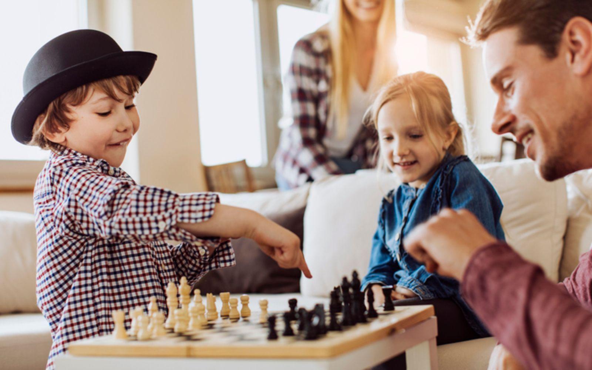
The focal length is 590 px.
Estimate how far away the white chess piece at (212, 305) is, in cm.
115.8
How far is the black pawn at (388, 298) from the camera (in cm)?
113.3
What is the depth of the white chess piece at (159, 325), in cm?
96.9
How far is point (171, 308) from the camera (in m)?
1.089
